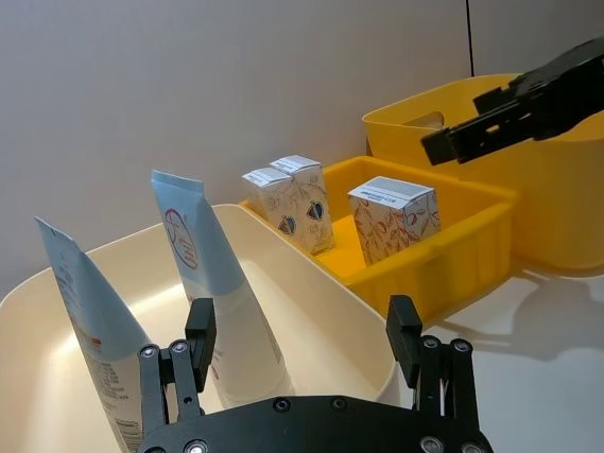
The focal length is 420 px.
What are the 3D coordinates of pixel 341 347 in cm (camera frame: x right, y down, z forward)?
(2.8, 8.7, 29.9)

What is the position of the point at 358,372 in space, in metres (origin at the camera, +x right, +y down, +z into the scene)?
(0.038, 0.100, 0.284)

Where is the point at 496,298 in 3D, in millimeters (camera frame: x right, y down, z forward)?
(159, 59, 345)

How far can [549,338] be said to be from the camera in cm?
29.5

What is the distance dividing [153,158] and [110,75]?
0.089 metres

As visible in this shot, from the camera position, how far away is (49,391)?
0.360m

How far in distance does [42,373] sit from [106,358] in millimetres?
245

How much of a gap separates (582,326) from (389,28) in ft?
1.283

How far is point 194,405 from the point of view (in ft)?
0.428

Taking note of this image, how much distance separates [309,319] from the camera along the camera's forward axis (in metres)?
0.343

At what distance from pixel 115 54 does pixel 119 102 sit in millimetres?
44

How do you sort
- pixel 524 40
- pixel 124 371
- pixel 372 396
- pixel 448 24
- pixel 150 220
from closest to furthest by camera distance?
pixel 124 371, pixel 372 396, pixel 150 220, pixel 448 24, pixel 524 40

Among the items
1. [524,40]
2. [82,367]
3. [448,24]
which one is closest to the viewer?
[82,367]

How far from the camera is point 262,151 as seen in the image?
49.1 cm

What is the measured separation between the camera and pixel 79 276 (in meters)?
0.183

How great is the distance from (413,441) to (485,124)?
170 mm

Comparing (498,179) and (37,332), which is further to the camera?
(37,332)

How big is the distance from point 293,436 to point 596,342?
0.874 ft

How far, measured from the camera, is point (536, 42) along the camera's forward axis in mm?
618

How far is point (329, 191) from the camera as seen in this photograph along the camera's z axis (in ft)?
1.720

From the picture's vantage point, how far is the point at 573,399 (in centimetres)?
25.1

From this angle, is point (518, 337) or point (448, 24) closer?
point (518, 337)

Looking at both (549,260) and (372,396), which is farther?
(549,260)
